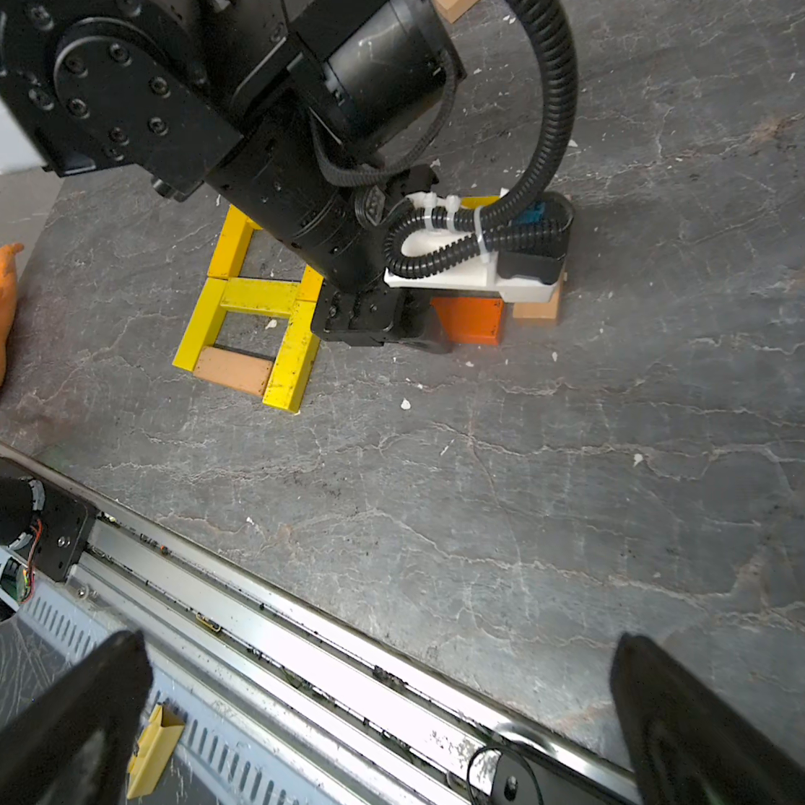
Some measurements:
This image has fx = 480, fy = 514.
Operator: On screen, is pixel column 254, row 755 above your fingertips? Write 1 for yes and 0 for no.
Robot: 0
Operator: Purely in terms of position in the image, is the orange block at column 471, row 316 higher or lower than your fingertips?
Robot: Higher
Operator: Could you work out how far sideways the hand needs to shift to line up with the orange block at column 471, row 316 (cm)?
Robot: Right: 5.8 cm
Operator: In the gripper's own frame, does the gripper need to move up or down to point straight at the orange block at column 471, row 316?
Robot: Down
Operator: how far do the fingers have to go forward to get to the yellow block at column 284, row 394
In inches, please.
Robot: 11.5 in
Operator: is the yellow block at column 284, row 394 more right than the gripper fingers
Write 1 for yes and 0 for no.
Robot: 0
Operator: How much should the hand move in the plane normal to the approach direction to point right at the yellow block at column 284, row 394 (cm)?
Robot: Left: 8.8 cm and down: 10.2 cm
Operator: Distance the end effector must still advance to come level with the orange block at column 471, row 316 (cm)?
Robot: 26.9 cm
